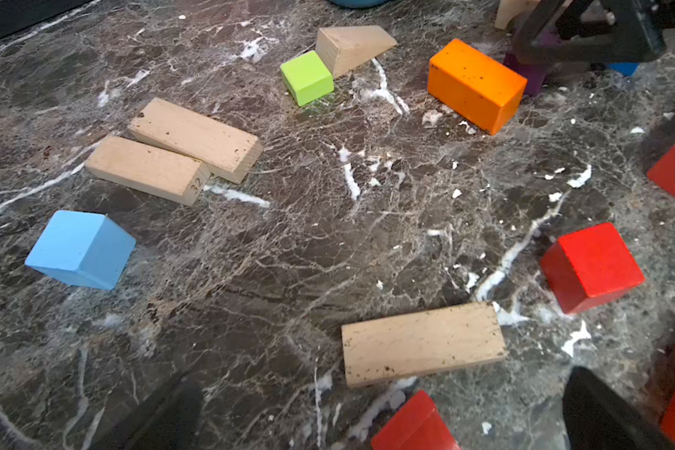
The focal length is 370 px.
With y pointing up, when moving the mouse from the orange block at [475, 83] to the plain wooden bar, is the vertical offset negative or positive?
Negative.

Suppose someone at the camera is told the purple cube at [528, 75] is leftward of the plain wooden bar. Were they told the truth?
No.

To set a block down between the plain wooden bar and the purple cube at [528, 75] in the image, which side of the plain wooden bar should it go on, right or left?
Right.

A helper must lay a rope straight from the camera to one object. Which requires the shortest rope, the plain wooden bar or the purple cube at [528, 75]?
The plain wooden bar.

